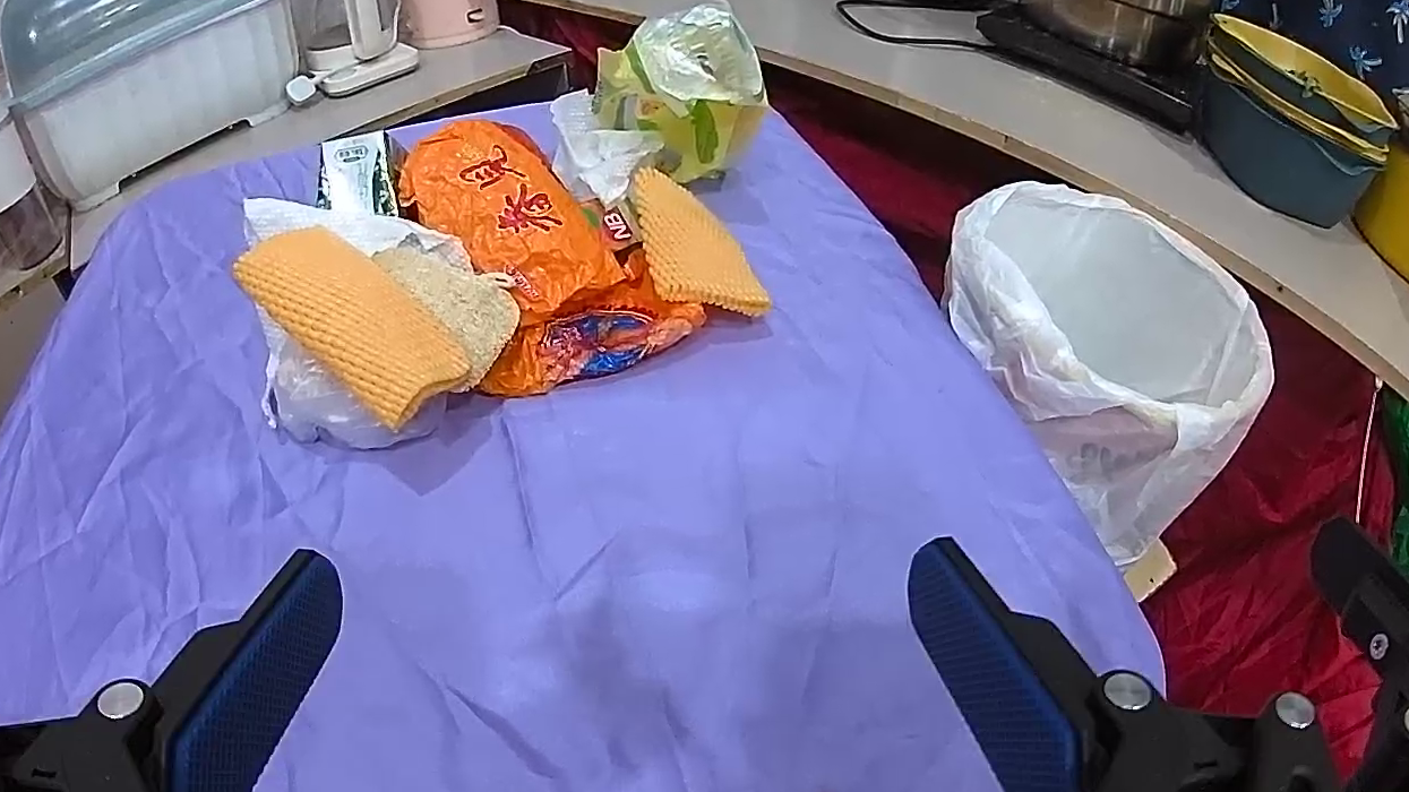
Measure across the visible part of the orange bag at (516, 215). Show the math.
Real size ≈ 6.8 cm
Endpoints: (467, 251), (561, 183)
Size in the image = √((561 − 467)² + (251 − 183)²) = 116 px
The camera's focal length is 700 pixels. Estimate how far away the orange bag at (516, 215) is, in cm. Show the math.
Depth = focal length × real size ÷ size in the image = 700 × 6.8 ÷ 116 = 41.0 cm
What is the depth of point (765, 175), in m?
0.544
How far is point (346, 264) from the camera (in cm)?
34.0
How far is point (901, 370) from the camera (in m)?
0.378
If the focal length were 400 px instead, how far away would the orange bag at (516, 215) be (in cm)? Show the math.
Depth = focal length × real size ÷ size in the image = 400 × 6.8 ÷ 116 = 23.4 cm
